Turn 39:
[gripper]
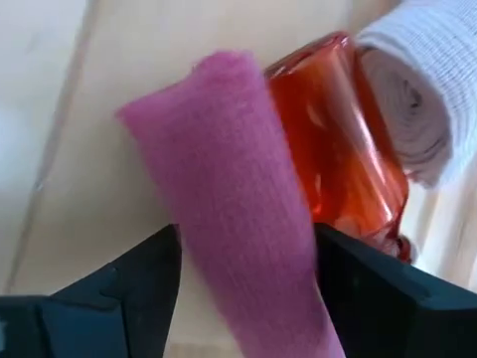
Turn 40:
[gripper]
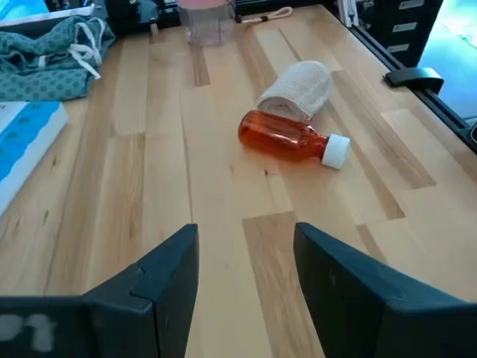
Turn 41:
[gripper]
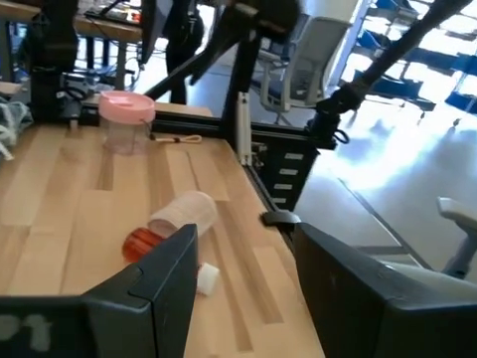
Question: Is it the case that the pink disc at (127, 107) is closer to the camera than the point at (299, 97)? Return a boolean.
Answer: true

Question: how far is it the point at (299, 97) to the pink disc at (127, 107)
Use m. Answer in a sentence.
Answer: The point at (299, 97) and the pink disc at (127, 107) sit about 2.488 m from each other.

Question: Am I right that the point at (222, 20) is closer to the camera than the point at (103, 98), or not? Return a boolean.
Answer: true

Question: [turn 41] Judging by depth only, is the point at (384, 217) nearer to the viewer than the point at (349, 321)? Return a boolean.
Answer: false

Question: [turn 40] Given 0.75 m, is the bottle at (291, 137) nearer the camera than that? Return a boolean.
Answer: true

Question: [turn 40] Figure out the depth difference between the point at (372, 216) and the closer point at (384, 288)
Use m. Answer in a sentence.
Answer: The depth of the point at (372, 216) exceeds that of the point at (384, 288) by 0.213 m.

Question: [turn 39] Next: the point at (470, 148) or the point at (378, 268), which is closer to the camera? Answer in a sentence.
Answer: Out of the point at (470, 148) and the point at (378, 268), closest to the camera is the point at (378, 268).

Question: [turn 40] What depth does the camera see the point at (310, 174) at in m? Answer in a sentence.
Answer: From the lens, the point at (310, 174) is about 0.314 m away.

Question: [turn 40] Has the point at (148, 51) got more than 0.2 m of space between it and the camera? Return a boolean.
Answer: true

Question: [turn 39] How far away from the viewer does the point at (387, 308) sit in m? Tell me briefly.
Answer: The scene depth at the point at (387, 308) is 0.068 m.

